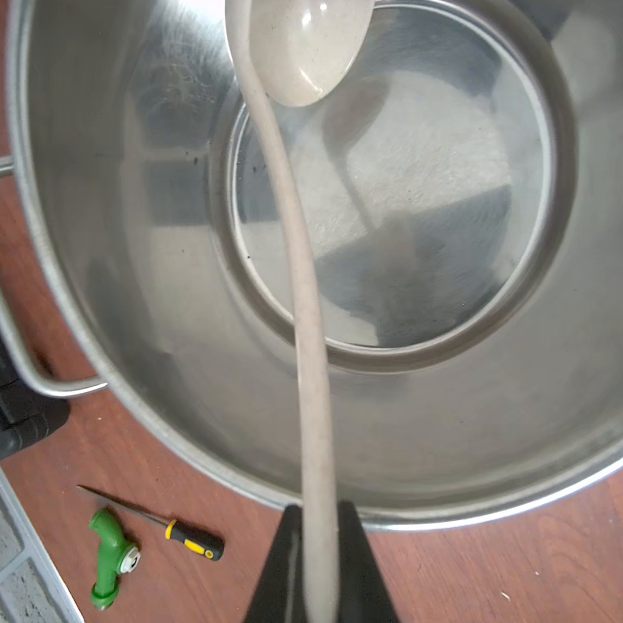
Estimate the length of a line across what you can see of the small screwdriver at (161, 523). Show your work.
Actual span ~ 17.1 cm
Edge pixels: (79, 484), (222, 552)
Apparent span = sqrt((222 - 79)**2 + (552 - 484)**2) = 158 px
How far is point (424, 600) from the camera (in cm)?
33.7
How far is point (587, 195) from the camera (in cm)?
22.3
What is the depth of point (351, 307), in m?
0.290
